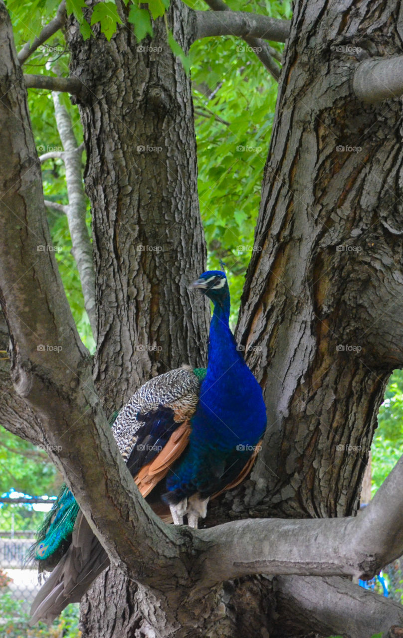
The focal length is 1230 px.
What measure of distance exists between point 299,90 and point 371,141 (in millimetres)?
472

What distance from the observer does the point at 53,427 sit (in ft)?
10.1

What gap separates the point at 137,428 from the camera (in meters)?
5.86

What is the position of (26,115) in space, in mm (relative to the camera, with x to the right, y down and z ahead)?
(-365, -425, 2574)

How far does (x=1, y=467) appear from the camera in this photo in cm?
1984

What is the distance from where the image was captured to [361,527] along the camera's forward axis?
2975mm

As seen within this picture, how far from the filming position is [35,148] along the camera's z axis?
270 cm

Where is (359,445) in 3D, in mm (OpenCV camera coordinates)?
(714, 570, 5562)

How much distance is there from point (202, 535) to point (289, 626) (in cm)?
104

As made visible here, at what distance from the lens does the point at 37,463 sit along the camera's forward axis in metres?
21.8

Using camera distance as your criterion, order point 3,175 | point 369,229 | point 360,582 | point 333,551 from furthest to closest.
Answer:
1. point 360,582
2. point 369,229
3. point 333,551
4. point 3,175

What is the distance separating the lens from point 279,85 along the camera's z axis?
5.94 meters

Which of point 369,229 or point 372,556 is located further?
point 369,229

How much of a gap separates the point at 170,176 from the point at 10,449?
12.2 metres

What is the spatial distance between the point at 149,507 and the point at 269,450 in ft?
5.73

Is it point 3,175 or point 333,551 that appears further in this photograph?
point 333,551

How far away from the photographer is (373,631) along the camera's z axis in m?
4.01

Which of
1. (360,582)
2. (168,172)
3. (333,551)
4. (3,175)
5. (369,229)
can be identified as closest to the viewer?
(3,175)

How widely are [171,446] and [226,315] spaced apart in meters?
0.87

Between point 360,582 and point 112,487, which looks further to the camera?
point 360,582

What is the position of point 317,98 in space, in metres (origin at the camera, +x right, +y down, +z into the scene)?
(0.51, -0.96, 5.37)

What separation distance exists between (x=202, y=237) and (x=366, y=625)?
3.17 metres

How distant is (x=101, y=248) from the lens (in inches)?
255
